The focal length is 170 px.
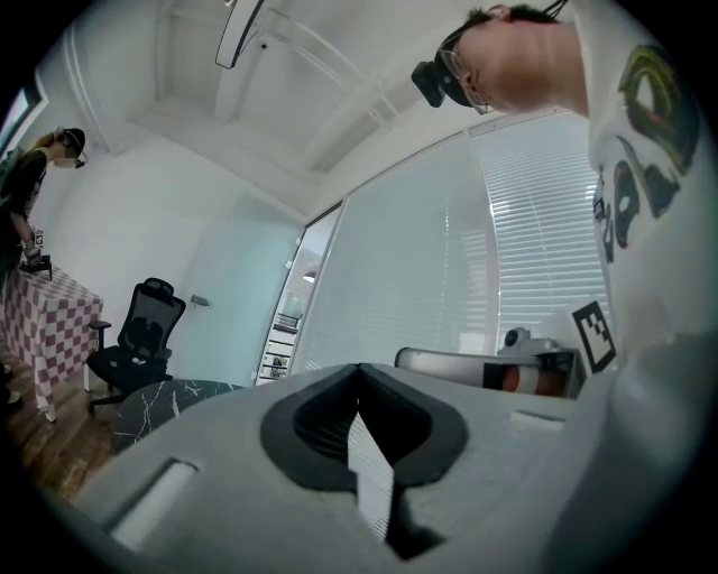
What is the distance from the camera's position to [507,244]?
1.523ft

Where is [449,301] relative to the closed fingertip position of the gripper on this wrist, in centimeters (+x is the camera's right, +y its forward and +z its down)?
(31.9, 45.2, 1.4)

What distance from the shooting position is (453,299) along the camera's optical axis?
0.551 m

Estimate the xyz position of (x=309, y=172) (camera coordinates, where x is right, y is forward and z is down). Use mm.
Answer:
(-816, 2488, -1849)

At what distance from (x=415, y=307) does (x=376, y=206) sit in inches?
31.25

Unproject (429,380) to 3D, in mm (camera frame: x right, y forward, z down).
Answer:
(36, 76, 50)

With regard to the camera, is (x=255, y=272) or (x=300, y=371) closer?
(x=300, y=371)

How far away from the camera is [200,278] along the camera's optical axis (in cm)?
143.1

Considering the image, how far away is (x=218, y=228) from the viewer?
5.146 ft

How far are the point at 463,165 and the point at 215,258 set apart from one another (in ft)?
7.626

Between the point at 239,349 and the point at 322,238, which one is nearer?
the point at 239,349

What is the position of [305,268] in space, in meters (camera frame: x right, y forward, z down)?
(-0.830, 2.624, -0.220)

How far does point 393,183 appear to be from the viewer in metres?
1.093

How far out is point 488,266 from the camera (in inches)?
19.55

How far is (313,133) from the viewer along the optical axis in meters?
2.027

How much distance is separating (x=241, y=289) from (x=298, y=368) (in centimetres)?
125.9

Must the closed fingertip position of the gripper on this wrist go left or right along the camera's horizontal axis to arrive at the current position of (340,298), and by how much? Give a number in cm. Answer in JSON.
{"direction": "left", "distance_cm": 11.4}

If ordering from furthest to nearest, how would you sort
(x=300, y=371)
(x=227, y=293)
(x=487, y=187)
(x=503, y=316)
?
1. (x=227, y=293)
2. (x=300, y=371)
3. (x=487, y=187)
4. (x=503, y=316)

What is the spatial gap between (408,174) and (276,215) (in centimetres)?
177.9

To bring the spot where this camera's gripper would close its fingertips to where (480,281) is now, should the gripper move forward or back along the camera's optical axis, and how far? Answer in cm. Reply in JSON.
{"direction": "forward", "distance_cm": 39.2}

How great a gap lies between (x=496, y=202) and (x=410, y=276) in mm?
480

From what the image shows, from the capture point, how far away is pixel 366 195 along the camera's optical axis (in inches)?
50.96

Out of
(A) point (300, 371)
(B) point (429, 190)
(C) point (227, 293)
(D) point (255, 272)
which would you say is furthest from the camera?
(D) point (255, 272)

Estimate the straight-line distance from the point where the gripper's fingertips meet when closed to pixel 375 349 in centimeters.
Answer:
64.5

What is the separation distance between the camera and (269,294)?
77.00 inches

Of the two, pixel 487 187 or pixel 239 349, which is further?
pixel 239 349

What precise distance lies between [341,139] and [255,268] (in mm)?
2240
